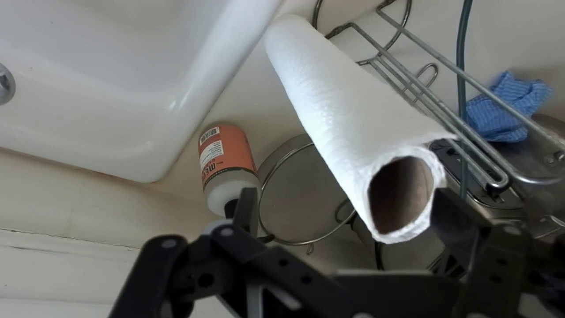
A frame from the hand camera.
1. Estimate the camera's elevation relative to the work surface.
The camera is 14.3 inches above the work surface.
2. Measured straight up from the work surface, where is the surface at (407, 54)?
The surface at (407, 54) is 0.0 inches above the work surface.
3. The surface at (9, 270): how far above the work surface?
Relative to the work surface, the height of the surface at (9, 270) is 4.8 inches.
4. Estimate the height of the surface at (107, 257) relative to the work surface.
Relative to the work surface, the height of the surface at (107, 257) is 3.7 inches.
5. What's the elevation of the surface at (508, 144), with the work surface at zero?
Relative to the work surface, the height of the surface at (508, 144) is 1.8 inches.
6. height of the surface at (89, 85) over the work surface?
The surface at (89, 85) is 0.0 inches above the work surface.
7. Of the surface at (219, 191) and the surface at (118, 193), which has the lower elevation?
Of the surface at (219, 191) and the surface at (118, 193), the surface at (118, 193) is lower.
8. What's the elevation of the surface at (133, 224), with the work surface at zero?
Relative to the work surface, the height of the surface at (133, 224) is 2.3 inches.
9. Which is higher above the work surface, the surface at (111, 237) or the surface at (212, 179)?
Of the surface at (111, 237) and the surface at (212, 179), the surface at (212, 179) is higher.
